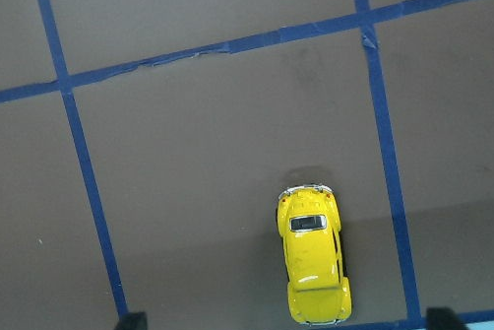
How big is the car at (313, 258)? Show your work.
Real size ≈ 10.6 cm
Endpoints: (303, 185), (323, 324)
Size in pixels = √((323 − 303)² + (324 − 185)²) = 140 px
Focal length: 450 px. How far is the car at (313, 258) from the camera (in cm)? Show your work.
Depth = focal length × real size / size in pixels = 450 × 10.6 / 140 = 34.1 cm
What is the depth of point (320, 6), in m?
0.332
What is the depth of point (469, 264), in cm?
34.5
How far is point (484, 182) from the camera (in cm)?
33.4
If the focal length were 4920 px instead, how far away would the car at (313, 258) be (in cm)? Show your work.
Depth = focal length × real size / size in pixels = 4920 × 10.6 / 140 = 372.5 cm
